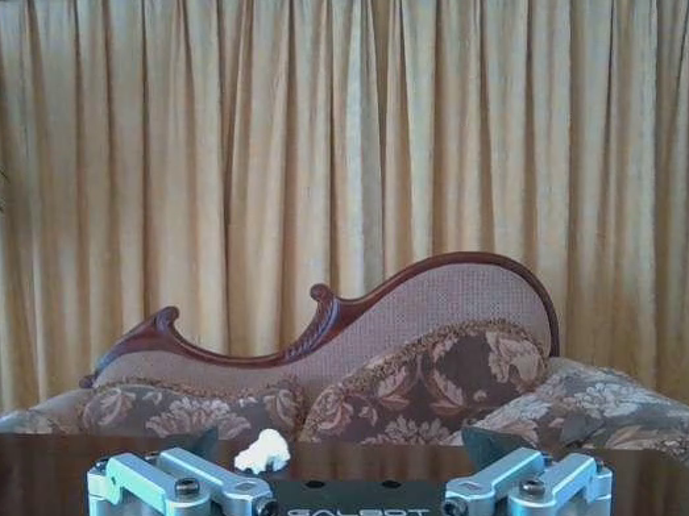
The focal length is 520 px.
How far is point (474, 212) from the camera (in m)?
2.31
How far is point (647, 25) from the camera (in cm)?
217.0
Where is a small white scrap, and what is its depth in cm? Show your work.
Location: (270, 450)
Edge pixels: (252, 445), (277, 470)
Apparent size = √((277 - 252)² + (470 - 445)²) = 35 px
True size ≈ 4.0 cm
Depth = focal length × true size / apparent size = 520 × 4.0 / 35 = 59.4 cm
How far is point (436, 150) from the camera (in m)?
2.30
